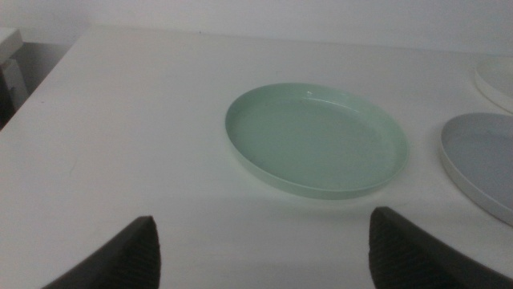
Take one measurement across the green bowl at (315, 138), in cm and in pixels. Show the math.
True size ≈ 18.1 cm
Edges: (225, 119), (404, 164)
Apparent size = sqrt((404 - 225)^2 + (164 - 119)^2) = 185 px
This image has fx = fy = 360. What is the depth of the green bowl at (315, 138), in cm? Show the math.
Depth = focal length * true size / apparent size = 360 * 18.1 / 185 = 35.2 cm
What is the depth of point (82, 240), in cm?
26.2
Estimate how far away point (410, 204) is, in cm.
31.9
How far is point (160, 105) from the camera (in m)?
0.414
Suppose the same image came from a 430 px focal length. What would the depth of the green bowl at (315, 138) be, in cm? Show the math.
Depth = focal length * true size / apparent size = 430 * 18.1 / 185 = 42.1 cm
